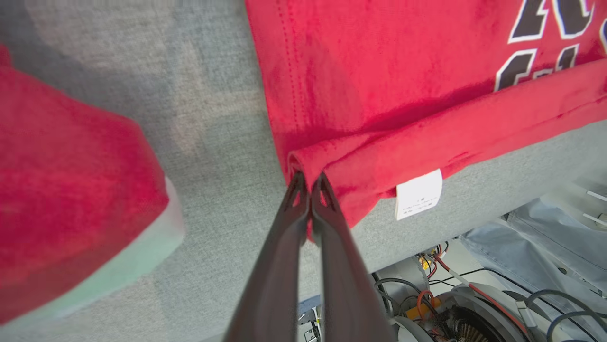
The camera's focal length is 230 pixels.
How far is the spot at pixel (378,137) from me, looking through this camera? Approximately 12.0 centimeters.
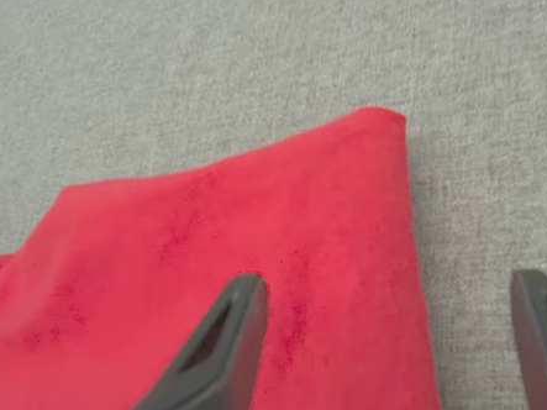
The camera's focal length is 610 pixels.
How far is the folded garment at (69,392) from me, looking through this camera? Approximately 15.9 centimeters.
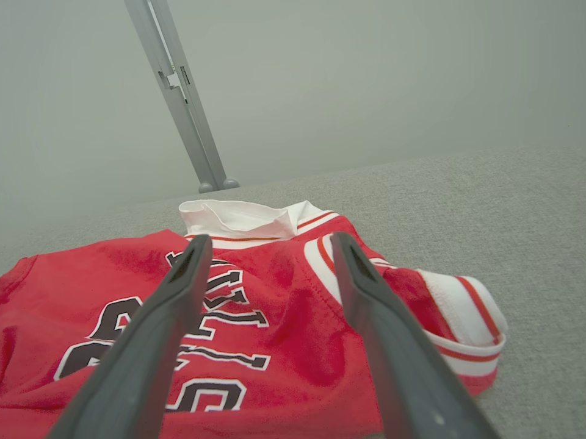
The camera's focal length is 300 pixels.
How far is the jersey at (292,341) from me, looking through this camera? Approximately 19.0 centimeters.
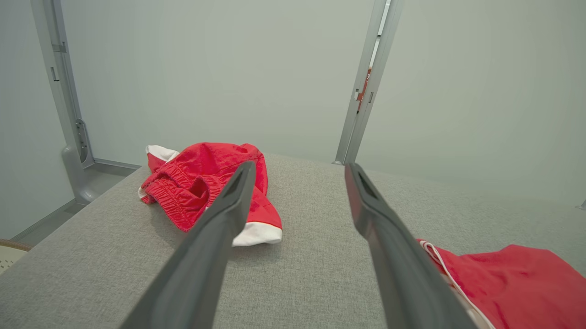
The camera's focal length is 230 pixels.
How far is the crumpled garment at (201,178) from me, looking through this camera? Approximately 25.8 centimeters.
